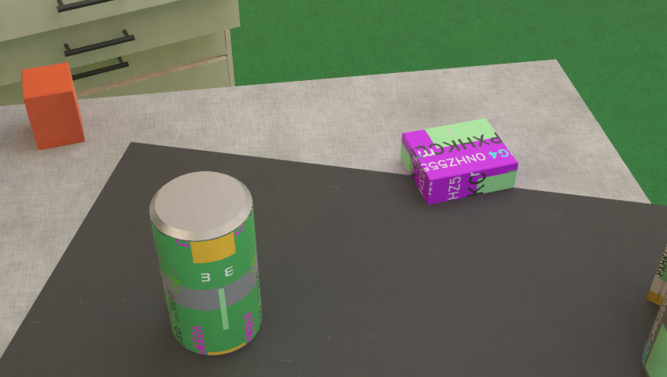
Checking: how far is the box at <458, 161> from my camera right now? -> ~0.713 m
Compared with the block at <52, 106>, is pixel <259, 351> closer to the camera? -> yes
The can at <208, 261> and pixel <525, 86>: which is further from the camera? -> pixel <525, 86>
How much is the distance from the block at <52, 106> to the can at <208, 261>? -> ~0.304 m
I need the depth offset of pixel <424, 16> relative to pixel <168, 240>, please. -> ~1.951 m
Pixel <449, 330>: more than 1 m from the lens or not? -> no
